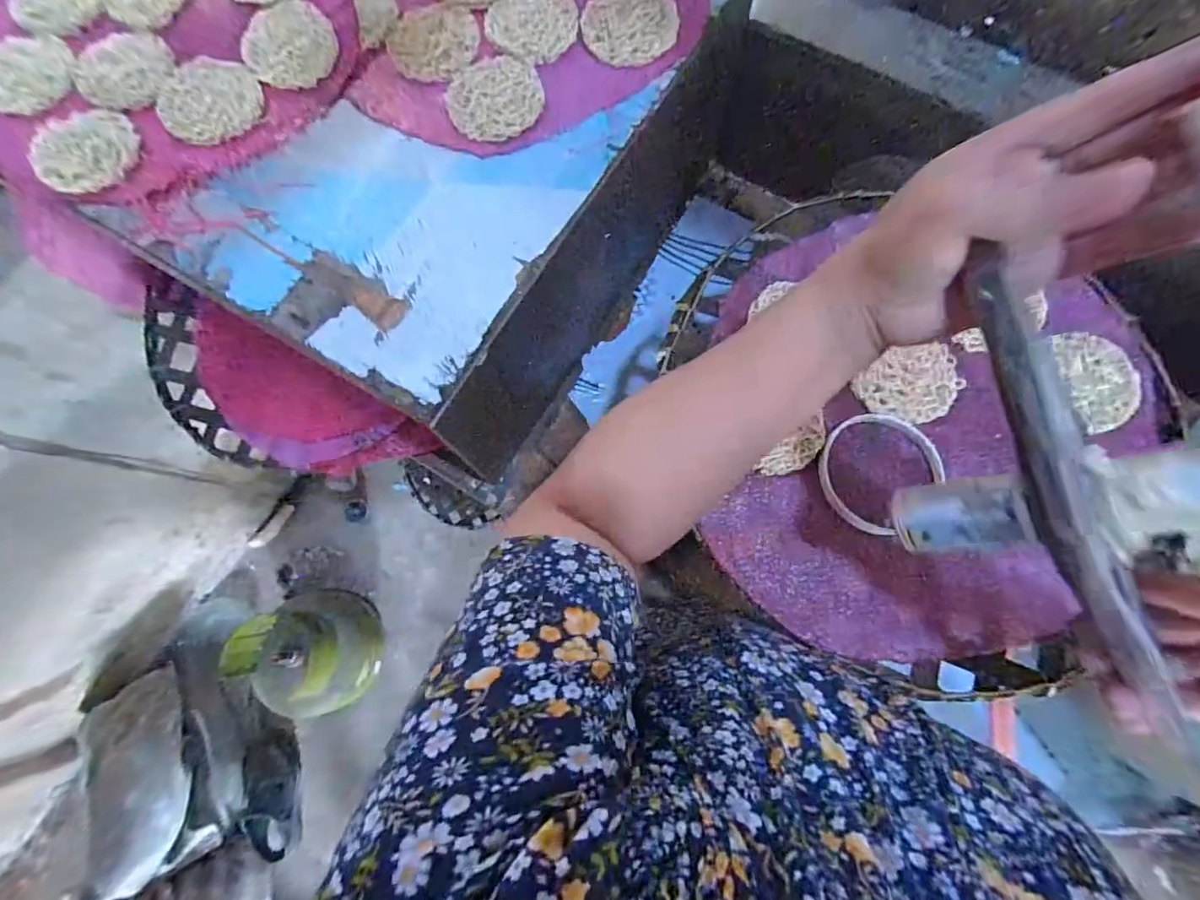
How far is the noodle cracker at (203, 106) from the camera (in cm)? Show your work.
Edge pixels: (154, 105), (265, 105)
Physical size ≈ 9.1 cm
Apparent size = 265 − 154 = 111 px
Focal length ≈ 520 px
Distance from the camera = focal length × physical size / apparent size = 520 × 9.1 / 111 = 42.6 cm
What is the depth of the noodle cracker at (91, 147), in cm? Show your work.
Edge pixels: (27, 152), (140, 152)
Physical size ≈ 8.9 cm
Apparent size = 140 − 27 = 113 px
Distance from the camera = focal length × physical size / apparent size = 520 × 8.9 / 113 = 41.0 cm
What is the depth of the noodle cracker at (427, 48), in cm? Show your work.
Edge pixels: (385, 40), (481, 40)
Physical size ≈ 8.2 cm
Apparent size = 481 − 385 = 96 px
Distance from the camera = focal length × physical size / apparent size = 520 × 8.2 / 96 = 44.4 cm
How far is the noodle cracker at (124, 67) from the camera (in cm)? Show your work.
Edge pixels: (73, 72), (173, 71)
Physical size ≈ 8.4 cm
Apparent size = √((173 − 73)² + (72 − 71)²) = 100 px
Distance from the camera = focal length × physical size / apparent size = 520 × 8.4 / 100 = 43.7 cm
